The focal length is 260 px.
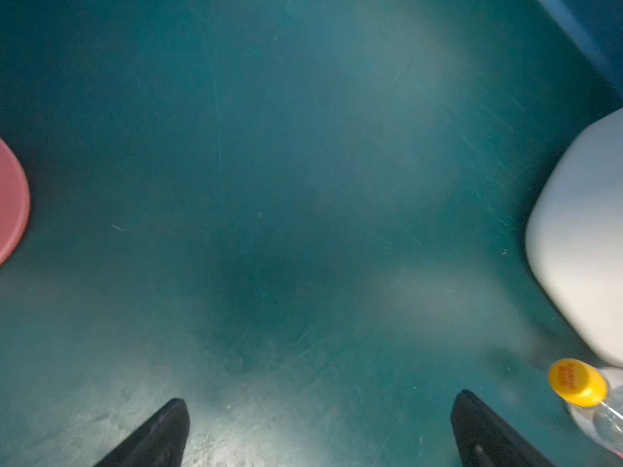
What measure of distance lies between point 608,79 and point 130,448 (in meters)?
0.508

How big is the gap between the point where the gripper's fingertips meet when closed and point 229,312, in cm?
8.4

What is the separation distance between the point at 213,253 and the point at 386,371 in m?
0.138

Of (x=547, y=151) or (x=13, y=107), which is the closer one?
(x=13, y=107)

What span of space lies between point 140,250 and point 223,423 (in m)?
0.104

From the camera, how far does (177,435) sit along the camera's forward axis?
8.1 cm

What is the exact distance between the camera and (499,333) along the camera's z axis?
0.209m

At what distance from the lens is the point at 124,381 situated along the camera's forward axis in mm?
137

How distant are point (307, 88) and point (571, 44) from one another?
0.321 meters

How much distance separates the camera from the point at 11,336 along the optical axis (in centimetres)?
12.9

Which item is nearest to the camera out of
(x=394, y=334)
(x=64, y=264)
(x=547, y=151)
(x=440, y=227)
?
(x=64, y=264)

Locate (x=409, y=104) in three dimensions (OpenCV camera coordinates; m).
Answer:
(0.080, -0.098, 0.220)

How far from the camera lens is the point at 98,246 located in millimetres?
145

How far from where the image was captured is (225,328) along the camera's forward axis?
0.507 ft

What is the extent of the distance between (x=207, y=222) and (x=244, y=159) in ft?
0.149

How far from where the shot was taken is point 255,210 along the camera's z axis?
0.171 metres

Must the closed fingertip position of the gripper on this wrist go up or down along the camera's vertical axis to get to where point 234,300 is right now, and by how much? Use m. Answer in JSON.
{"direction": "up", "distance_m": 0.019}

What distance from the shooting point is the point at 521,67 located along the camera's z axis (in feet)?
0.873

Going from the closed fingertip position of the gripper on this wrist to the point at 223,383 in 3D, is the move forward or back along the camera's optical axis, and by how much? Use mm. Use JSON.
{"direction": "forward", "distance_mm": 59}

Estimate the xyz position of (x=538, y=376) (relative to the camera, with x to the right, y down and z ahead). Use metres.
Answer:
(0.197, 0.115, 0.214)

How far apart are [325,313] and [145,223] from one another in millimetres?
120

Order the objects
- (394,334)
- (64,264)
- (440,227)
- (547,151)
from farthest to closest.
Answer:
1. (547,151)
2. (440,227)
3. (394,334)
4. (64,264)

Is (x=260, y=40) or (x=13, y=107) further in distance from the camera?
(x=260, y=40)

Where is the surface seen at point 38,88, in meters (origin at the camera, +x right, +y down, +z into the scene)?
(-0.148, -0.074, 0.151)

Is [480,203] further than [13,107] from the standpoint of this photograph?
Yes

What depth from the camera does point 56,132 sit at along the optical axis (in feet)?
0.491

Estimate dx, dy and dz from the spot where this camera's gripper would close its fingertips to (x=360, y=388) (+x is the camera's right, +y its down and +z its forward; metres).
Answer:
(0.032, 0.041, 0.080)
